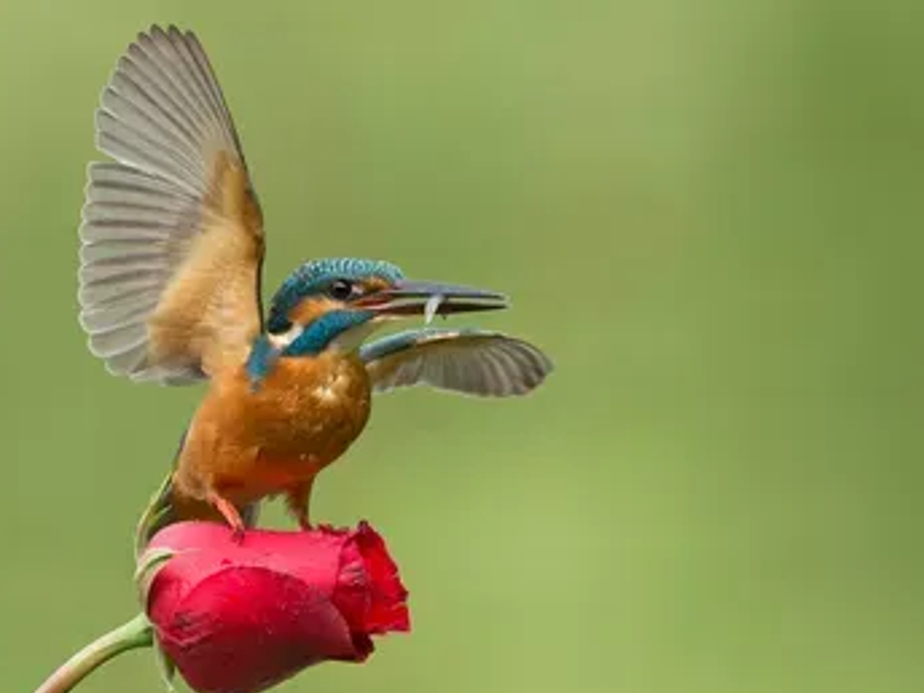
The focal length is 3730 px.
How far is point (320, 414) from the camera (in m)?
0.873
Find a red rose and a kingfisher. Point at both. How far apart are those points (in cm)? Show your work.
Red rose: at (269, 603), depth ≈ 82.4 cm
Kingfisher: at (218, 307), depth ≈ 90.3 cm
Difference in the image plane ≈ 6.8 cm
Depth difference = 90.3 − 82.4 = 7.9 cm
Straight-line distance = √(difference in the image plane² + depth difference²) = √(6.8² + 7.9²) = 10.4 cm
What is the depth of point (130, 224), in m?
0.906
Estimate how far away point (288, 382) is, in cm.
87.7
